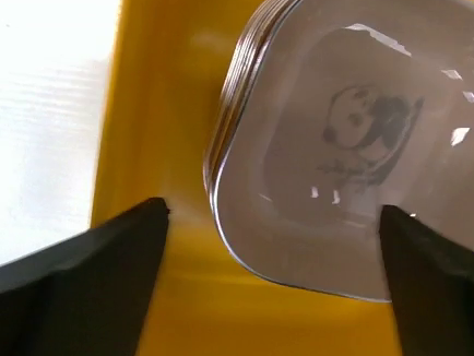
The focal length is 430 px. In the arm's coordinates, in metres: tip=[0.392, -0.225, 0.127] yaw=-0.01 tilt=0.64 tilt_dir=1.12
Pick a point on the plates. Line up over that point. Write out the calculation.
Plates: at (377, 127)
Spot straight below the gripper: (238, 161)
Gap right in the picture: about 0.075 m
Gap up in the picture: about 0.011 m
Picture right, in the arm's axes = (cos(yaw), sin(yaw)) = (cos(-0.01), sin(-0.01)) = (1.000, -0.010)
Picture up, in the arm's axes = (-sin(yaw), cos(yaw)) = (0.010, 1.000)
Move = gap right * picture right + gap up * picture up = 0.075 * (1.000, -0.010) + 0.011 * (0.010, 1.000) = (0.075, 0.010) m
Target = tip + move = (0.392, -0.225) + (0.075, 0.010) = (0.467, -0.215) m
Length of the move = sqrt(0.075^2 + 0.010^2) = 0.076 m
Lined up before moving (within 0.02 m)? 0.076 >= 0.02, so no
